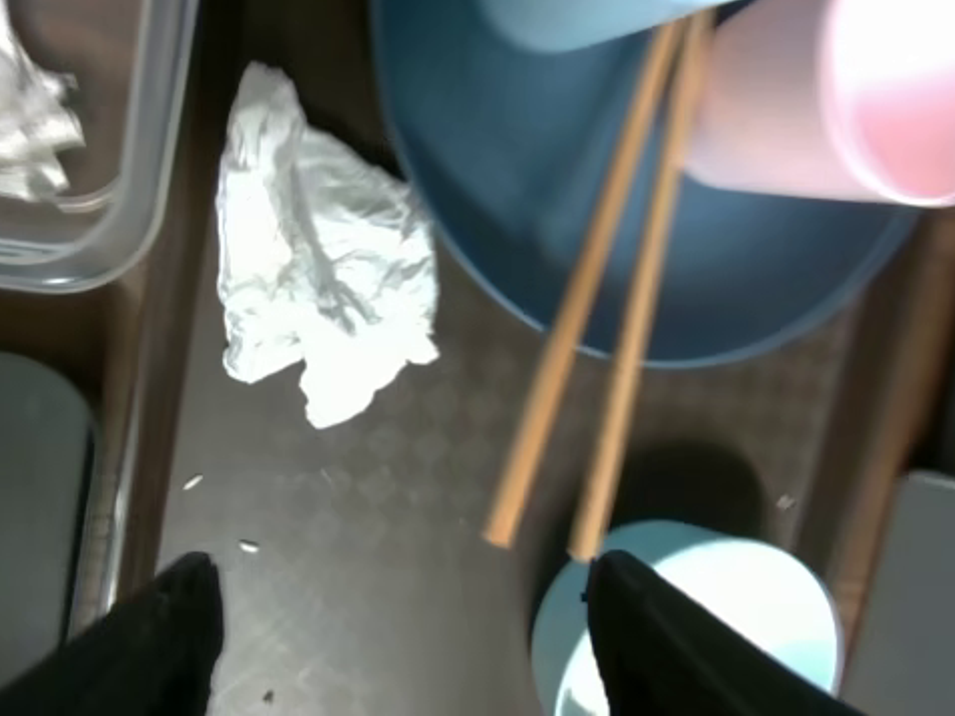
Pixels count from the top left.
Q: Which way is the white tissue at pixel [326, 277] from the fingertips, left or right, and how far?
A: Approximately 2.2 centimeters to the left.
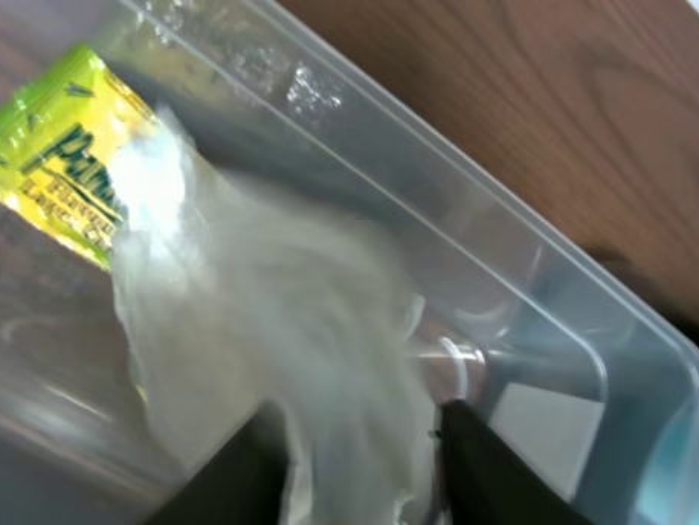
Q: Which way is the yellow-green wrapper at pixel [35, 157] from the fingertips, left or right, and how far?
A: Approximately 10.2 centimeters to the left.
